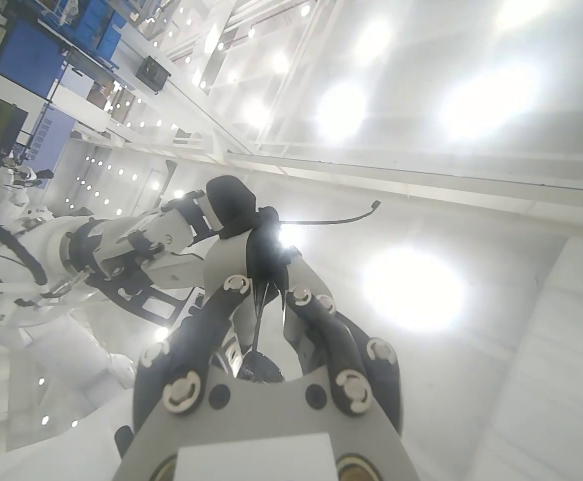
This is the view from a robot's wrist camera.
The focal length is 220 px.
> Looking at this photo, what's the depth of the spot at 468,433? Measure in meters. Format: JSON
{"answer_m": 4.3}
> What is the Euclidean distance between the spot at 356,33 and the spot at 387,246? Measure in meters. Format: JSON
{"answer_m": 4.2}
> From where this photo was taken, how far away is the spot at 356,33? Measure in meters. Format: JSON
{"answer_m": 4.4}
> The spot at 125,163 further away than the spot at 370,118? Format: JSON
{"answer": true}
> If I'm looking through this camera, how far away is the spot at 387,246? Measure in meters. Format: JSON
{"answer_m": 4.8}
